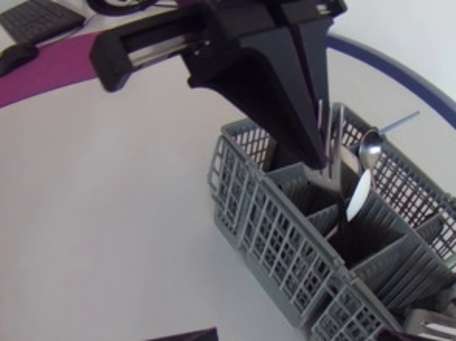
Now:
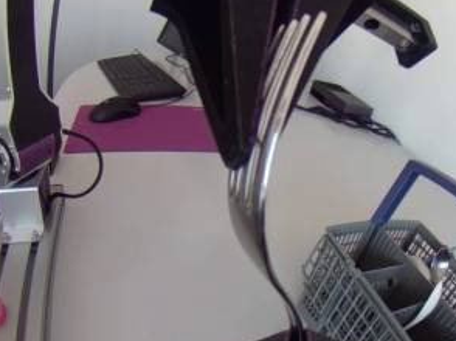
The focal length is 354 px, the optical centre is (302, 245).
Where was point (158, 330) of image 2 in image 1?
[68, 285]
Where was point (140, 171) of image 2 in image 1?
[38, 115]
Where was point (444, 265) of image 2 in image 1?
[375, 150]
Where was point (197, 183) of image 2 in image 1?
[96, 113]
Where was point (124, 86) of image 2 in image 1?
[22, 32]
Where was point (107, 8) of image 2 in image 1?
out of view
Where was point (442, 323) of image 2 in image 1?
[378, 219]
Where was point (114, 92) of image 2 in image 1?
[11, 41]
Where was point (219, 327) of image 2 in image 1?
[130, 265]
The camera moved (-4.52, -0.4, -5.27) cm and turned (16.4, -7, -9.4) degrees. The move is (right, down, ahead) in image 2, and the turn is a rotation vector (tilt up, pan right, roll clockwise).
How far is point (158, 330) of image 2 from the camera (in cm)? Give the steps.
In image 1: (68, 285)
Lens distortion: too large to triangulate
Depth ≈ 33.6 cm
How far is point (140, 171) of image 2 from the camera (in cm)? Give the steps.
In image 1: (38, 115)
Lens distortion: too large to triangulate
Depth ≈ 53.9 cm
